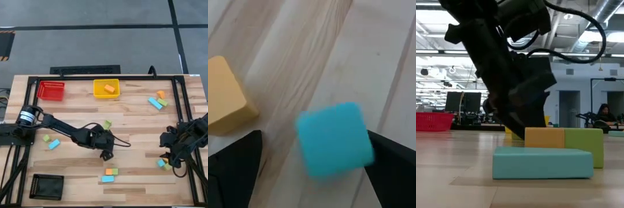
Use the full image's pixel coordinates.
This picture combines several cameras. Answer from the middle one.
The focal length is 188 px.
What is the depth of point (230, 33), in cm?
12.2
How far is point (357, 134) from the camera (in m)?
0.078
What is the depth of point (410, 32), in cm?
12.3
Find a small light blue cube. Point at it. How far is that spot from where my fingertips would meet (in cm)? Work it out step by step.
Where the fingertips would meet: pixel (309, 138), depth ~ 11.0 cm
Small light blue cube: pixel (334, 138), depth ~ 7.8 cm
Forward = object depth - fingertip depth = 7.8 - 11.0 = -3.2 cm
Right of the fingertips ~ 0.8 cm
Down from the fingertips ~ -0.5 cm
Straight-line distance = sqrt(forward**2 + right**2 + down**2) = sqrt((-3.2)**2 + 0.8**2 + (-0.5)**2) = 3.3 cm
